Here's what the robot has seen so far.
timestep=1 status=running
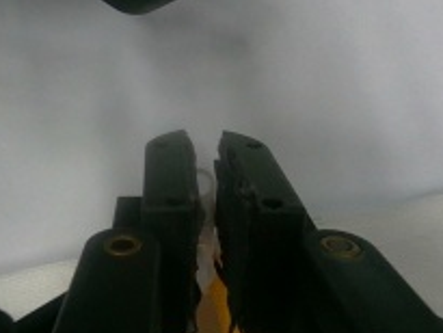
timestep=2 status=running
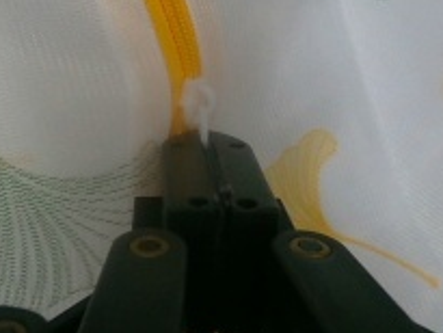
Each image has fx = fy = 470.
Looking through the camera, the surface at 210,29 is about 13 cm away.
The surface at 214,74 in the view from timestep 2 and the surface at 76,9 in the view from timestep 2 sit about 4 cm from each other.
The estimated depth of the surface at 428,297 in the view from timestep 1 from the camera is 13 cm.
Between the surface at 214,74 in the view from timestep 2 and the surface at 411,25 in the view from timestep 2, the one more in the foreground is the surface at 214,74 in the view from timestep 2.
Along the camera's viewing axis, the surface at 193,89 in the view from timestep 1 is 13 cm out.
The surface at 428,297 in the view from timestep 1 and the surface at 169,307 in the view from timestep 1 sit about 8 cm from each other.
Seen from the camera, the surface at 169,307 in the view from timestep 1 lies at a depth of 7 cm.
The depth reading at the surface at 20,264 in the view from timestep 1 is 11 cm.
